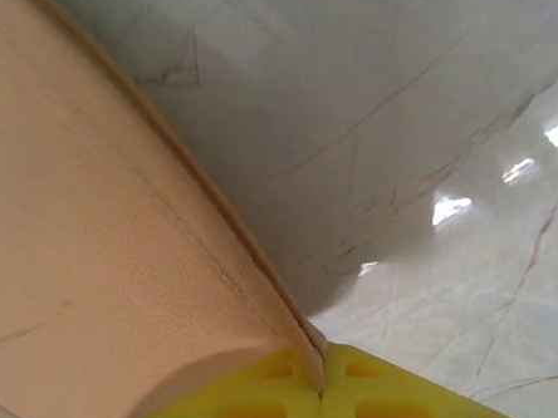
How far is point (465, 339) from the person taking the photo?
0.367 ft

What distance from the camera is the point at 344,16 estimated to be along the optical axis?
0.083m

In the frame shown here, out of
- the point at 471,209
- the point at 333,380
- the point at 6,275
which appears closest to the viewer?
the point at 333,380

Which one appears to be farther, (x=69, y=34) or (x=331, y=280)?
(x=331, y=280)

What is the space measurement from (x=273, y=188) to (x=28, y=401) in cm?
9.4

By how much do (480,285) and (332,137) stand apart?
0.046 metres

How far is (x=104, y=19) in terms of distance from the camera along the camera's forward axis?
0.091 meters

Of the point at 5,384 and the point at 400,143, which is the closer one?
the point at 400,143

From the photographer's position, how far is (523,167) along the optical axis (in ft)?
0.295

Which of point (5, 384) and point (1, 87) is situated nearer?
point (1, 87)

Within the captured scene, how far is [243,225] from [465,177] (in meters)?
0.044

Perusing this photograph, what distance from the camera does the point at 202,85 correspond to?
9.4cm

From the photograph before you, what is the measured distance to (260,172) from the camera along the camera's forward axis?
10.1cm

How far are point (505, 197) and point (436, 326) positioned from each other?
0.035 meters

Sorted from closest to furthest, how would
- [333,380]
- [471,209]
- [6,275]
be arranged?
[333,380] → [471,209] → [6,275]

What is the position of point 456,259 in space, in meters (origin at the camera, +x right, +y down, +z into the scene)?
(0.037, 0.011, 0.102)

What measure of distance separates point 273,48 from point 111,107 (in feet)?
0.105

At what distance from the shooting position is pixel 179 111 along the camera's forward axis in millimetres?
98

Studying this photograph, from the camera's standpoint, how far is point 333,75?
0.290 feet

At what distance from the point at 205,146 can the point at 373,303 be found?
0.051m

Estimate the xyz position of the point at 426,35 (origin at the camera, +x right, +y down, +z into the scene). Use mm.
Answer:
(25, -30, 82)

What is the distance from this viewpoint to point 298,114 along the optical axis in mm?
93

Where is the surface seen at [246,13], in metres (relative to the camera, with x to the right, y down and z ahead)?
(-0.006, -0.035, 0.086)
